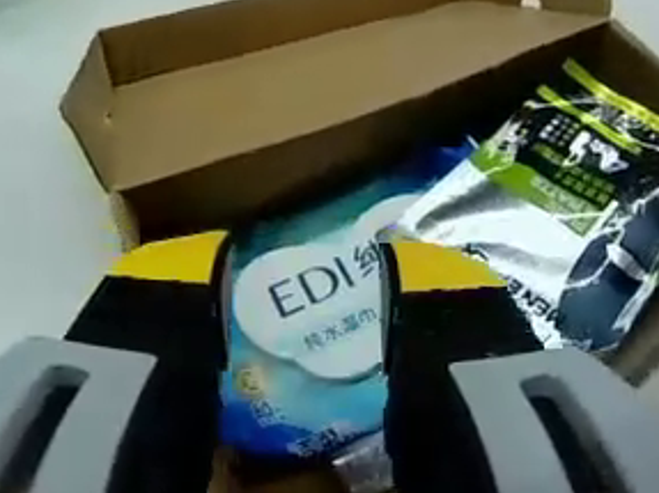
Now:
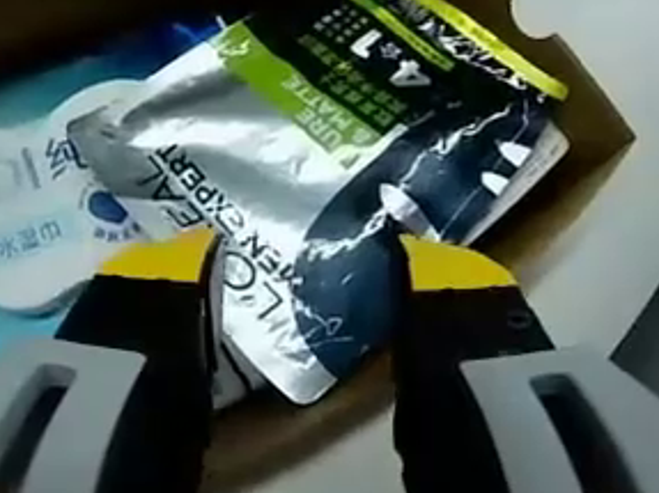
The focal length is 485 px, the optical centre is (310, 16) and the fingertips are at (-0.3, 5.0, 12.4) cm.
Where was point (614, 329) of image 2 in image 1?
out of view
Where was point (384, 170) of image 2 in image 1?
[607, 235]
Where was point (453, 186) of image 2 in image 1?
[653, 239]
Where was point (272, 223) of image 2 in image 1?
[539, 282]
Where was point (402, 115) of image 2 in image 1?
[614, 194]
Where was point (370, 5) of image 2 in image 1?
[578, 113]
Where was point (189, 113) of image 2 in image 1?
[463, 215]
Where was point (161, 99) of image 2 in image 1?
[442, 207]
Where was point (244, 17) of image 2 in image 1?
[490, 136]
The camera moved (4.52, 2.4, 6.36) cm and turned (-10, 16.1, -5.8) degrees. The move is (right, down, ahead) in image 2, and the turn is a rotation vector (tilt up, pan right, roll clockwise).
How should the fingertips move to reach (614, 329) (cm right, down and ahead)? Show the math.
Same point in image 1: out of view, so can't triangulate
Depth by eye ≈ 19.2 cm
Right of the camera ≈ 17.3 cm
Down from the camera ≈ 17.8 cm
Offset = (right, down, depth) − fingertips = (17.3, 17.8, 19.2) − (-0.3, 5.0, 12.4) = (17.6, 12.8, 6.8) cm
Between the fingers? no
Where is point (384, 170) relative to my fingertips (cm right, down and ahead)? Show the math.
Same point in image 1: (607, 235)
Lens distortion: too large to triangulate
Depth by eye ≈ 14.9 cm
Right of the camera ≈ 2.4 cm
Down from the camera ≈ 5.0 cm
Offset = (right, down, depth) − fingertips = (2.4, 5.0, 14.9) − (-0.3, 5.0, 12.4) = (2.7, 0.0, 2.5) cm
Between the fingers? no
